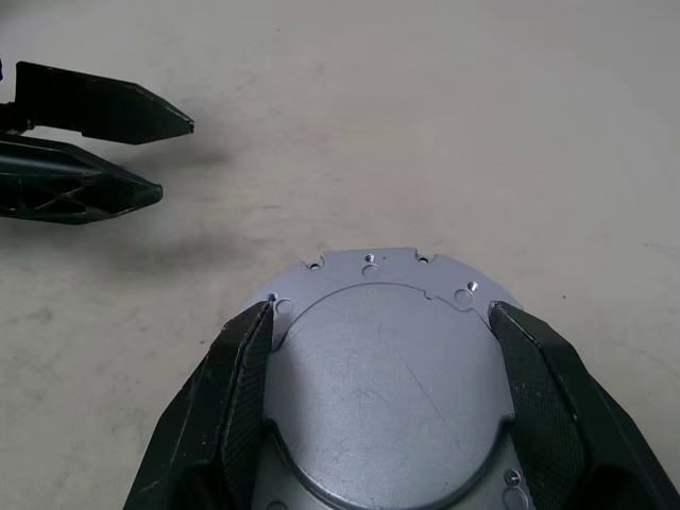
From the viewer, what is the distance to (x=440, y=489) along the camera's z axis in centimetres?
8.0

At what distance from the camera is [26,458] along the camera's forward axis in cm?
11.1

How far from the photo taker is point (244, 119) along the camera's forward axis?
0.226m

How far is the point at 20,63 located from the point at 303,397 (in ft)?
0.562

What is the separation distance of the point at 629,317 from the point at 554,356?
3.04 inches

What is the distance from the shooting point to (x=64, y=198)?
126 millimetres

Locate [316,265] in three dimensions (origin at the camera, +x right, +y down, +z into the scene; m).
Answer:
(-0.006, 0.004, 0.121)

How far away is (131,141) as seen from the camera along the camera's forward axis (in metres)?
0.176

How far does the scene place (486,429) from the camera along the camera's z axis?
85mm

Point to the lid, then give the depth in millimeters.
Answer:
(389, 371), 94 millimeters

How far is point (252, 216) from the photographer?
0.177 meters

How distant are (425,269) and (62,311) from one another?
12.4 centimetres

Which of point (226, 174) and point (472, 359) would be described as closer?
point (472, 359)

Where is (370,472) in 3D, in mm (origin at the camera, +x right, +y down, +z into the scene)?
(7, 44, 82)

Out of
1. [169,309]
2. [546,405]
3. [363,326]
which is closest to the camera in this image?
[546,405]

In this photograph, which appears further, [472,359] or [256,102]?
[256,102]

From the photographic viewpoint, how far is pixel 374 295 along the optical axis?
0.359 feet

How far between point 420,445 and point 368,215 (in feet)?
0.338
